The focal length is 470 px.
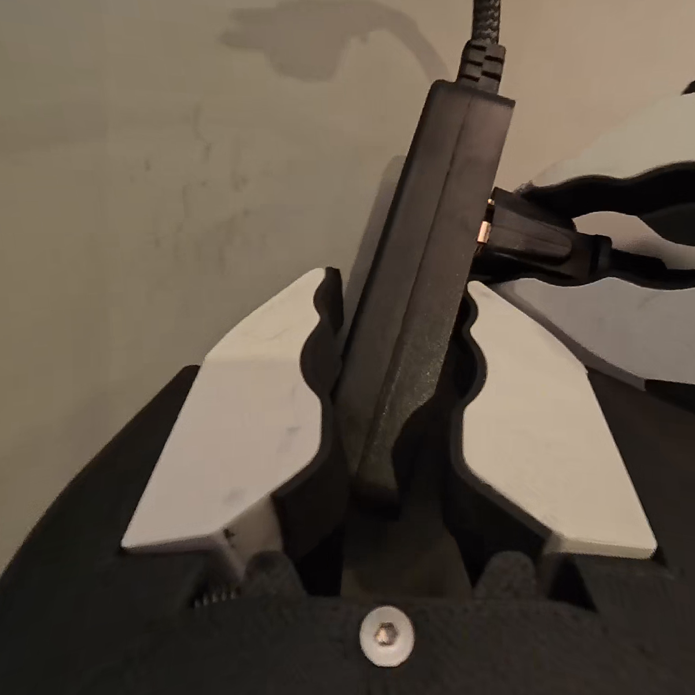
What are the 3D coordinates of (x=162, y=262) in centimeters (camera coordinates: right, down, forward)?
(-6.1, -3.0, 16.4)

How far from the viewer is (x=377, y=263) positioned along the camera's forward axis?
0.116 metres

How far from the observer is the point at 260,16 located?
185 millimetres

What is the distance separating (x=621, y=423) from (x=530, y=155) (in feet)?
0.409

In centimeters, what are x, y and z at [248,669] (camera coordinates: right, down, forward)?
(-0.9, 3.2, 5.2)

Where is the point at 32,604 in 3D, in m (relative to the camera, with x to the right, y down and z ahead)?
(-0.037, 0.030, 0.064)

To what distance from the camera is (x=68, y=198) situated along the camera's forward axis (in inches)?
6.77

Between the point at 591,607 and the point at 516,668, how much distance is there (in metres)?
0.014

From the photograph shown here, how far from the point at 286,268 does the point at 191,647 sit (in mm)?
122

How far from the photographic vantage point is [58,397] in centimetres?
15.7

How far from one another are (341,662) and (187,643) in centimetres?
1.7

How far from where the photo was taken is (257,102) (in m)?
0.176

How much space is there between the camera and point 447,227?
11.5 cm

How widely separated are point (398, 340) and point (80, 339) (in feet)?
0.353

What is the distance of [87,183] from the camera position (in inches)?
6.80

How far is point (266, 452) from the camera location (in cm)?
7.9

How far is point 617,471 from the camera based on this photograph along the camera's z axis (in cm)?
6.9
